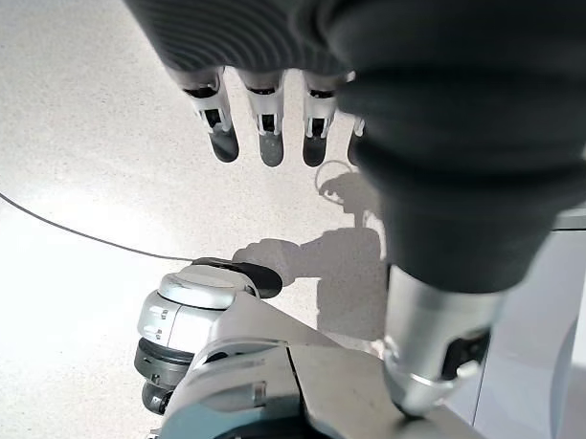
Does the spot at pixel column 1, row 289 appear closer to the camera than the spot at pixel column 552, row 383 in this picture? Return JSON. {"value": false}
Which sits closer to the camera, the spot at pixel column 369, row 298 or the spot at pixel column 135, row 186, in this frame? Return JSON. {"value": "spot at pixel column 135, row 186"}
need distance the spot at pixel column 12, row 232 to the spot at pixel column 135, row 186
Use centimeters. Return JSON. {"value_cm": 22.9}
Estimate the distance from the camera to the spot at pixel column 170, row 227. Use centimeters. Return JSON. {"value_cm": 60.5}
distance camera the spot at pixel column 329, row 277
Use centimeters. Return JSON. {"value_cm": 71.1}
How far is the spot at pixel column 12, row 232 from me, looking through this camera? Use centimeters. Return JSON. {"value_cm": 53.5}
